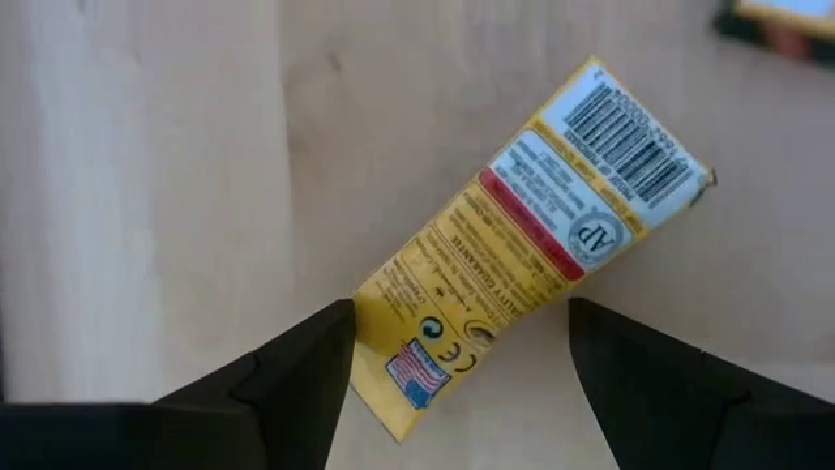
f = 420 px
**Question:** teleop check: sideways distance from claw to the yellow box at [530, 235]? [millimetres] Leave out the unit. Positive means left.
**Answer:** -12

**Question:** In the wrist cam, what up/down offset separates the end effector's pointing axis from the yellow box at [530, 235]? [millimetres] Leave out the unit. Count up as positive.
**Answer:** 27

